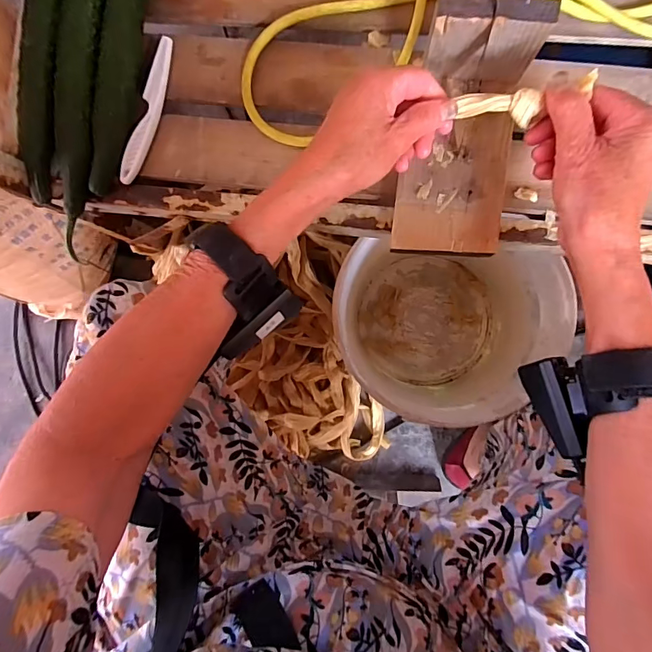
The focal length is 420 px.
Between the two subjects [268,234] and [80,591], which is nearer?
[80,591]

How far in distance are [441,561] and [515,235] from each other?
11.19 inches

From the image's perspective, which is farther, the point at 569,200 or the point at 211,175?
the point at 211,175

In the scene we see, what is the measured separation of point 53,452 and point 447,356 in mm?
593

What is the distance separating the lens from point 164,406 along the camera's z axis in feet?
0.835

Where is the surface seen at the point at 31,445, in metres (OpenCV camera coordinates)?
(-0.158, 0.064, 0.223)

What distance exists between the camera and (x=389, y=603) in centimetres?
31.7

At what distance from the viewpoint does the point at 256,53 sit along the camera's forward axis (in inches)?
14.55

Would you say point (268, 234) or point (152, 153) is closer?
point (268, 234)

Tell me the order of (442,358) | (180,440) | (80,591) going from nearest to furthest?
(80,591) < (180,440) < (442,358)

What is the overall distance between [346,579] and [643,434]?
23.7 cm

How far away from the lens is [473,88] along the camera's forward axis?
13.38 inches

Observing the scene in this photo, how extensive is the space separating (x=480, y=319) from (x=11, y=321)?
0.828 m

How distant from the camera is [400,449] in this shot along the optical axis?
2.331 ft

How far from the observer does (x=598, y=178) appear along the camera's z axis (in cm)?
24.1

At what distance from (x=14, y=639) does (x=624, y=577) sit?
0.968 ft

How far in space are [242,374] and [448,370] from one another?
340 mm

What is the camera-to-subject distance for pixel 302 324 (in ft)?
2.105

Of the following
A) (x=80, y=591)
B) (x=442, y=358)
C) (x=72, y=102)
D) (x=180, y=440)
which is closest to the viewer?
(x=80, y=591)

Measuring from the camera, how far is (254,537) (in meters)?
0.366

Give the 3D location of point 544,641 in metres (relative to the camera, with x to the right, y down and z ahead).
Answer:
(0.154, 0.223, 0.294)

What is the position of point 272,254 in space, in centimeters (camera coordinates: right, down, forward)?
(-3.3, -4.5, 26.1)

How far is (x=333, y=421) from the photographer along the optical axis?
68.4 cm
